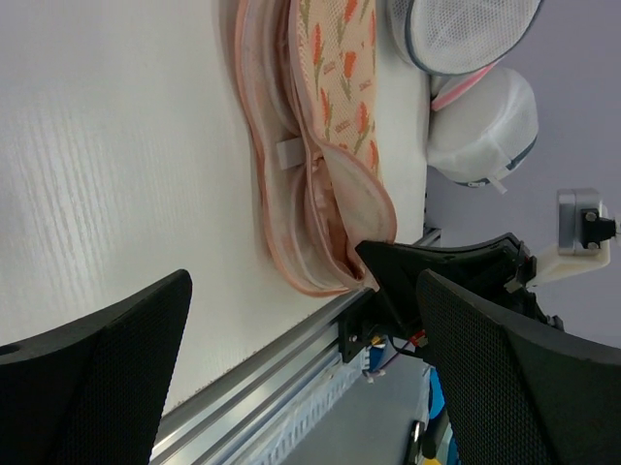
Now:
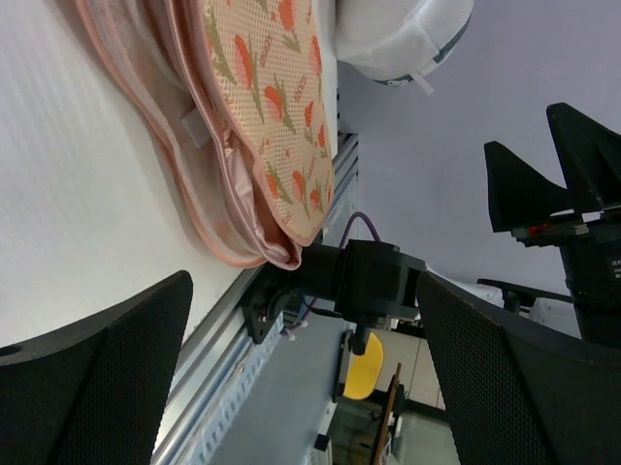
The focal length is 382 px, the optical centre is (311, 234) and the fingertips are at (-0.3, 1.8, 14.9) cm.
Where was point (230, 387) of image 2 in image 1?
[320, 386]
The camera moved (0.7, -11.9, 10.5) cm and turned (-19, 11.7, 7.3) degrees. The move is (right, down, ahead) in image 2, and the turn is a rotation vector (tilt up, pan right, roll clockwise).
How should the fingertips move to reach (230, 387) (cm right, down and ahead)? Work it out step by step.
Same point in image 1: (320, 386)
Lens distortion: small
Corrected for the turn = (320, 386) rotated by (19, -11.7, -7.3) degrees = (253, 256)
Disparity in y = 256 − 387 = -131 px
Pixels from centre = 256 − 234 = 22 px
Depth = (focal length × move down − pixels from centre × move ahead) ÷ disparity = (382 × (-11.9) − 22 × 10.5) ÷ (-131) = (-4545.8 − 231) ÷ (-131) = -4776.8 ÷ (-131) = 36.5 cm
Right of the camera = (x − centre x) × depth ÷ focal length = (230 − 311) × 36.5 ÷ 382 = -7.7 cm
Down from the camera = (y − centre y) × depth ÷ focal length = (387 − 234) × 36.5 ÷ 382 = 14.6 cm
Offset = (right, down, depth) − fingertips = (-7.7, 14.6, 36.5) − (-0.3, 1.8, 14.9) = (-7.4, 12.8, 21.6) cm
Between the fingers? no
